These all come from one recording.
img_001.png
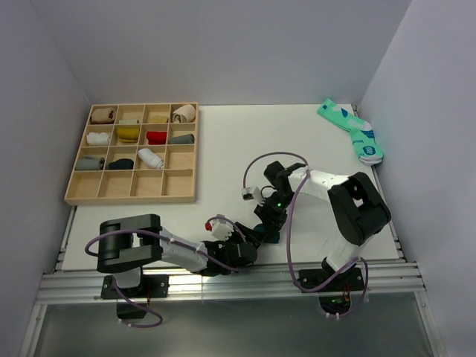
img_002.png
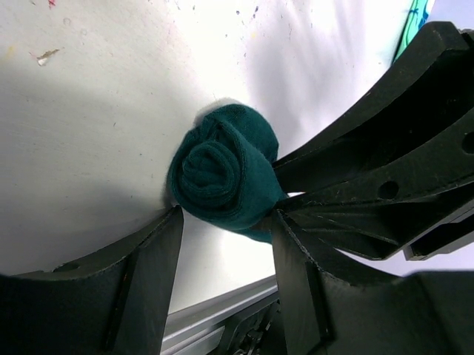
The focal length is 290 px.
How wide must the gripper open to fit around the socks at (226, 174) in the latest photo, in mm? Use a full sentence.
Side to side, the width of the socks at (226, 174) in the latest photo is about 55 mm.

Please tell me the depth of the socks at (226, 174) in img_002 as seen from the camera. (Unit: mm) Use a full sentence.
The socks at (226, 174) in img_002 is at a depth of 123 mm.

